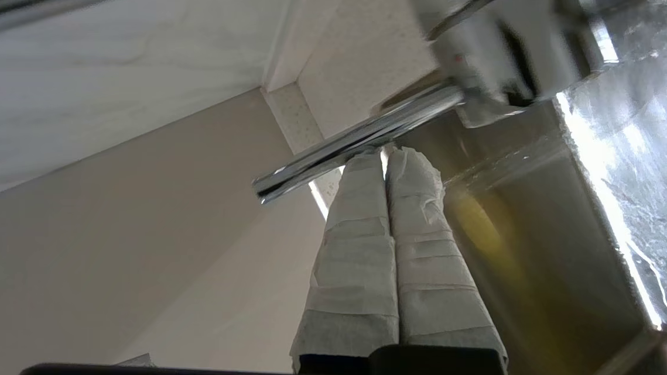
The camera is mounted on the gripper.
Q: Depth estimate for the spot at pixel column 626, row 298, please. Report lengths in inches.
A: 17.2 in.
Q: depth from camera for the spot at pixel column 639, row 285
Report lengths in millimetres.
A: 429 mm.
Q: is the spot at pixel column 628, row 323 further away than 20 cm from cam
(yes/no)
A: Yes.
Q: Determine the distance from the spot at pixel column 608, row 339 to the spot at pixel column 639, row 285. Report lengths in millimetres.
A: 74 mm.
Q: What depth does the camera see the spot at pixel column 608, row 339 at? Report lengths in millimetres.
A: 432 mm.
